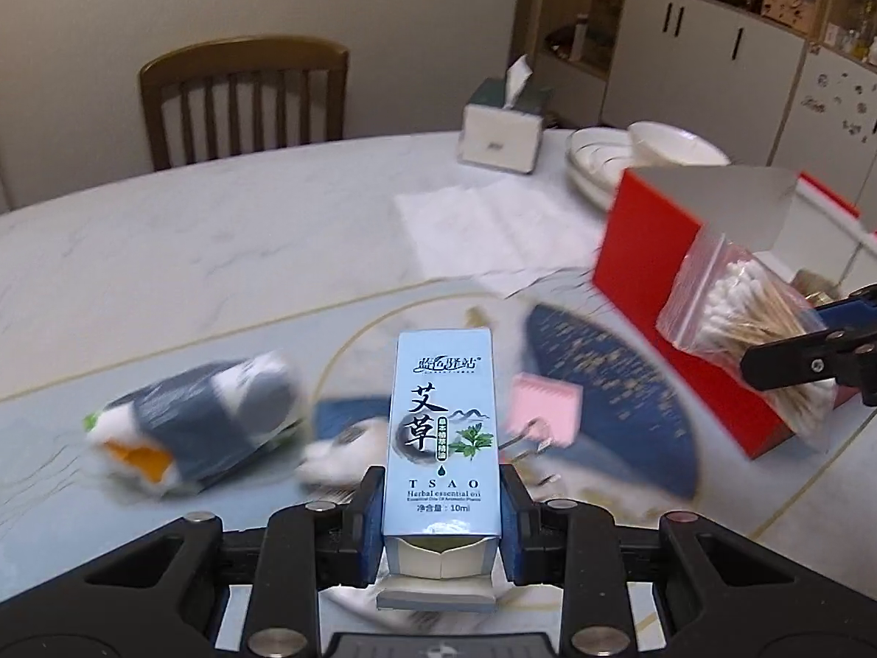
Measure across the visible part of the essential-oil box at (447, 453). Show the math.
Real span ≈ 2.9 cm
Opposite edges: (388, 453), (497, 453)
Span in the image = 497 - 388 = 109 px
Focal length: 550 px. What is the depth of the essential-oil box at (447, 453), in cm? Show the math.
Distance = focal length · real span / span in the image = 550 · 2.9 / 109 = 14.6 cm
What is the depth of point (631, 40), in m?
2.244
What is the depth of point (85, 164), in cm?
99.0
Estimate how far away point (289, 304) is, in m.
0.397
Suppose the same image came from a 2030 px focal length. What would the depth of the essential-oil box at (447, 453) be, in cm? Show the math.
Distance = focal length · real span / span in the image = 2030 · 2.9 / 109 = 54.0 cm
